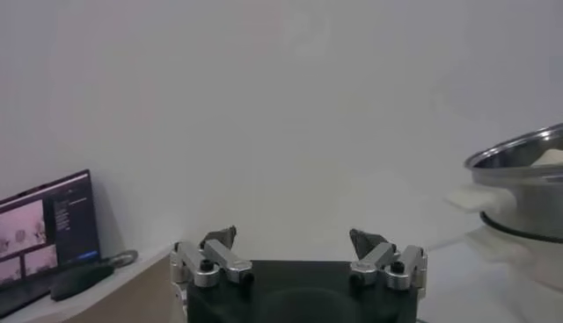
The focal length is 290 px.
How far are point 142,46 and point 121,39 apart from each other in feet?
0.209

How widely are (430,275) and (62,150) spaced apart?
963 millimetres

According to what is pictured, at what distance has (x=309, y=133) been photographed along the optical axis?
0.687 meters

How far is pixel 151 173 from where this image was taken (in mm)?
760

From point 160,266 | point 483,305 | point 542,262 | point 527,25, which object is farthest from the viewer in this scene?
point 160,266

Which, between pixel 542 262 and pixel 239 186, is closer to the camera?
pixel 542 262

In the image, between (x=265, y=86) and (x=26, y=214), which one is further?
(x=26, y=214)

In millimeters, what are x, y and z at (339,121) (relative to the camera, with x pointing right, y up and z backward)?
(134, 104, -675)

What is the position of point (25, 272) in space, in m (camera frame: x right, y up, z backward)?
(-0.680, -0.282, -0.764)

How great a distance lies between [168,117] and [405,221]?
63.4cm

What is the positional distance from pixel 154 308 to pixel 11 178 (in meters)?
0.567

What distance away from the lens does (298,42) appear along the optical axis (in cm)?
68.4

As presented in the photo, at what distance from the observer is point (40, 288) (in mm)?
624

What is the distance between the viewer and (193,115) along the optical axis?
73.4 cm

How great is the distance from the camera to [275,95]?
2.286 ft

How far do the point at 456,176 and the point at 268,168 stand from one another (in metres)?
0.426

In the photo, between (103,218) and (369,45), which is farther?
(103,218)

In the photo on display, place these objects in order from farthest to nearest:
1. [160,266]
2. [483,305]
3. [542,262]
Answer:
[160,266]
[483,305]
[542,262]

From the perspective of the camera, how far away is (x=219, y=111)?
2.369 feet

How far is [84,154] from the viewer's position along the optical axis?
79.3 cm

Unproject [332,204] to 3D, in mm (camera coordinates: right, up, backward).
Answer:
(119, -91, -685)

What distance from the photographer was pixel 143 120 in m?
0.758

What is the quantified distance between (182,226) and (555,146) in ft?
2.464
